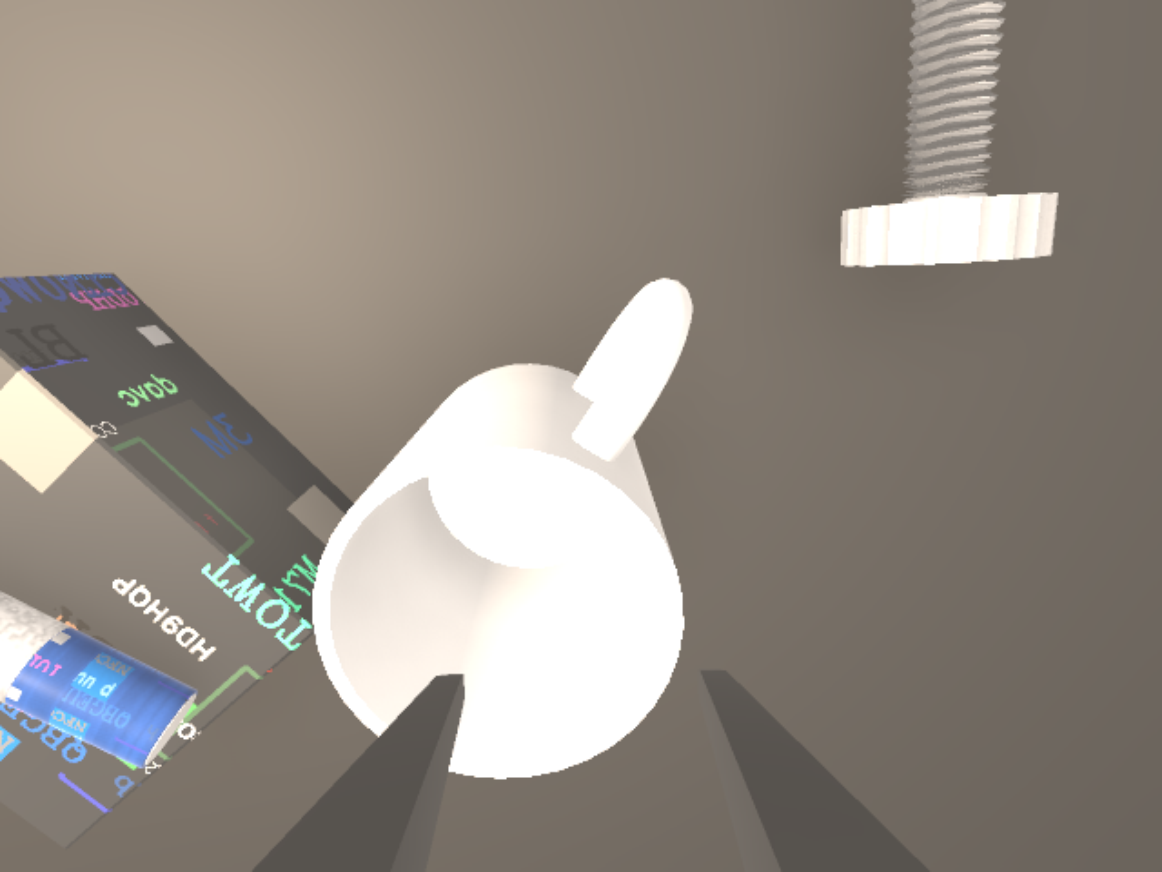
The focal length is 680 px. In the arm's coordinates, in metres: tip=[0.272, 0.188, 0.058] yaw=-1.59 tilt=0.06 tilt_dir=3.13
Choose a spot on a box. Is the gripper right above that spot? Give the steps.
Box: pixel (140, 524)
Where the gripper would land: (577, 472)
Error right in the image ≈ -0.099 m
Error up in the image ≈ 0.009 m, after correcting for the viewing angle (in raw pixels, the point is below the landing spot)
Image right, in the arm's axes = (cos(yaw), sin(yaw)) = (cos(-1.59), sin(-1.59)) = (-0.019, -1.000)
Image up, in the arm's axes = (-sin(yaw), cos(yaw)) = (1.000, -0.019)
Move = error right × image right + error up × image up = -0.099 × (-0.019, -1.000) + 0.009 × (1.000, -0.019) = (0.011, 0.099) m
New position = tip + move = (0.272, 0.188) + (0.011, 0.099) = (0.283, 0.287) m
Length of the move = √(0.011² + 0.099²) = 0.100 m
Lined up (within 0.02 m)? 0.100 ≥ 0.02, so no
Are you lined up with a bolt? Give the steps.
Bolt: pixel (950, 157)
Where the gripper would land: (577, 472)
Error right in the image ≈ 0.091 m
Error up in the image ≈ 0.087 m
Image right, in the arm's axes = (cos(yaw), sin(yaw)) = (cos(-1.59), sin(-1.59)) = (-0.019, -1.000)
Image up, in the arm's axes = (-sin(yaw), cos(yaw)) = (1.000, -0.019)
Move = error right × image right + error up × image up = 0.091 × (-0.019, -1.000) + 0.087 × (1.000, -0.019) = (0.085, -0.093) m
New position = tip + move = (0.272, 0.188) + (0.085, -0.093) = (0.357, 0.095) m
Length of the move = √(0.085² + (-0.093)²) = 0.126 m
Lined up (within 0.02 m)? 0.126 ≥ 0.02, so no
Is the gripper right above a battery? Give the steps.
Battery: pixel (86, 685)
Where the gripper would land: (577, 472)
Error right in the image ≈ -0.107 m
Error up in the image ≈ -0.022 m
Image right, in the arm's axes = (cos(yaw), sin(yaw)) = (cos(-1.59), sin(-1.59)) = (-0.019, -1.000)
Image up, in the arm's axes = (-sin(yaw), cos(yaw)) = (1.000, -0.019)
Move = error right × image right + error up × image up = -0.107 × (-0.019, -1.000) + (-0.022) × (1.000, -0.019) = (-0.020, 0.107) m
New position = tip + move = (0.272, 0.188) + (-0.020, 0.107) = (0.252, 0.295) m
Length of the move = √((-0.020)² + 0.107²) = 0.109 m
Lined up (within 0.02 m)? 0.109 ≥ 0.02, so no
